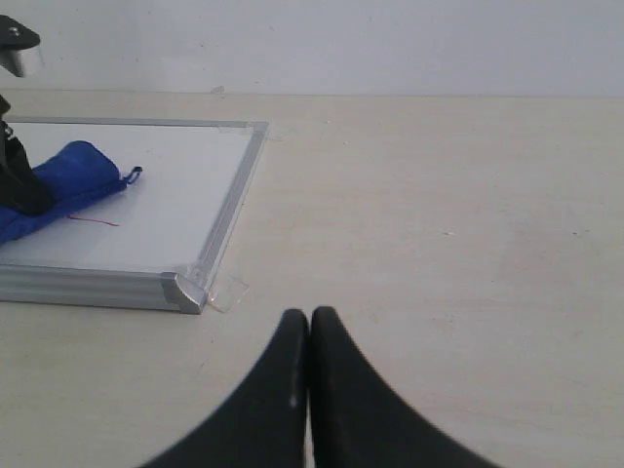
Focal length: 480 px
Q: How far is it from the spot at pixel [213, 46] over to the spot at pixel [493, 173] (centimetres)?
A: 39.7
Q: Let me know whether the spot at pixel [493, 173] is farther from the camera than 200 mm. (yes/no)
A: Yes.
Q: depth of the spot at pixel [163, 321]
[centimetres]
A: 33.9
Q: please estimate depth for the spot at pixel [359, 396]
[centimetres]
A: 7.8
